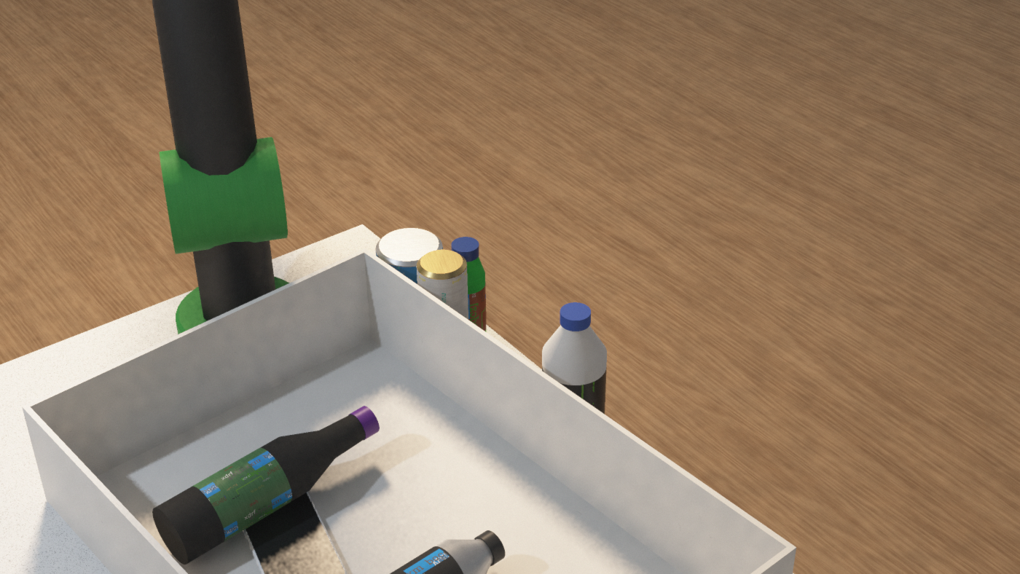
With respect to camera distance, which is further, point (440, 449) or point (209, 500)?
point (440, 449)

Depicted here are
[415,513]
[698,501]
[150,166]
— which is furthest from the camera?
[150,166]

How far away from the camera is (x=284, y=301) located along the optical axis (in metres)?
1.526

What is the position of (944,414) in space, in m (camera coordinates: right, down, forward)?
(0.864, 0.254, 2.896)

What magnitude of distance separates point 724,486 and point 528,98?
1.586m

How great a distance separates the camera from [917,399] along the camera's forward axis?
2935 millimetres

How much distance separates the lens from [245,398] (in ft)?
5.086

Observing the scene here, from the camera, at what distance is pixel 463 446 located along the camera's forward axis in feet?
4.890

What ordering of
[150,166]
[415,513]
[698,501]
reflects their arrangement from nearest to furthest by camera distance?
[698,501] < [415,513] < [150,166]

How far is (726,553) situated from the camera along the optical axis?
4.195 ft

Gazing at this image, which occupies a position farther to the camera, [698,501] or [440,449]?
[440,449]

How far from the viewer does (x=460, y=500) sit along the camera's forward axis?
1426 millimetres

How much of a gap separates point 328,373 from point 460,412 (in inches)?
6.33

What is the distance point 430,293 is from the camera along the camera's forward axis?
5.012ft

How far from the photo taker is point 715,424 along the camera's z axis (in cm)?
287.7

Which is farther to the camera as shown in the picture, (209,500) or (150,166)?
(150,166)

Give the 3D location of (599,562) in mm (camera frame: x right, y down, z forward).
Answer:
(84, 257, 1357)

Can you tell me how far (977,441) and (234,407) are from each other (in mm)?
1767

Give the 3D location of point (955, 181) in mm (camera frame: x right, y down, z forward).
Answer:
(1109, -264, 3625)

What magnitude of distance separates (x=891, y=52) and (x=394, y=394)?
3029mm

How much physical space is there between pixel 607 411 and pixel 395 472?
1487mm

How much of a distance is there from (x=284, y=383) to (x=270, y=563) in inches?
10.83

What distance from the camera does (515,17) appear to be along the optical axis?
4.422 meters
